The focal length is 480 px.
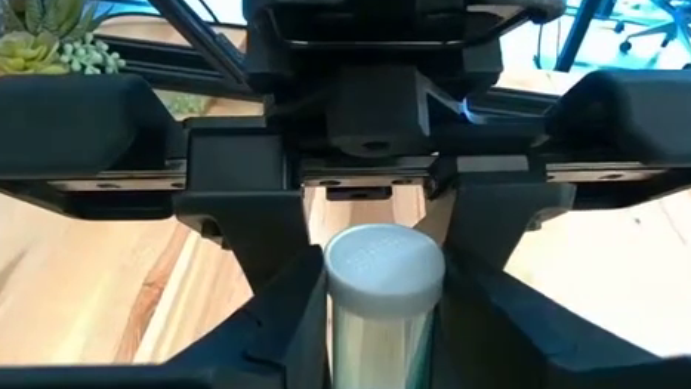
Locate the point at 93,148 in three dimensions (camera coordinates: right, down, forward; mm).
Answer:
(-51, -9, 97)

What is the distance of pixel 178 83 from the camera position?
0.500 metres

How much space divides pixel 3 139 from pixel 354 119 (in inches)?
2.85

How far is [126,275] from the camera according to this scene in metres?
0.326

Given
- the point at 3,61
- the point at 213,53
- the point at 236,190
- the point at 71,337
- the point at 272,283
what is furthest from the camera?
the point at 213,53

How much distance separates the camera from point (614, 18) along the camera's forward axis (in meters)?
3.126

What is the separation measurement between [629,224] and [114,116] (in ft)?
1.475

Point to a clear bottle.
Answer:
(379, 323)

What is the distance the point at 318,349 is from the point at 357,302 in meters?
0.012

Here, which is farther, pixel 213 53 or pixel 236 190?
pixel 213 53

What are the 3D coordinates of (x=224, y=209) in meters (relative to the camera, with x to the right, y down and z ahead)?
(-0.027, 0.003, 0.107)

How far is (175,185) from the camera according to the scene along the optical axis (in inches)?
4.42

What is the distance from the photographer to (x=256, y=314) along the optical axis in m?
0.072

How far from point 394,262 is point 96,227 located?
0.322 m

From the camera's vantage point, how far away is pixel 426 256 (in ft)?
0.326

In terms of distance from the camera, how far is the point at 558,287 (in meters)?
0.364

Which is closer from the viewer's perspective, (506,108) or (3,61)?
(3,61)

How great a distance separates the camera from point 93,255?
0.335 meters
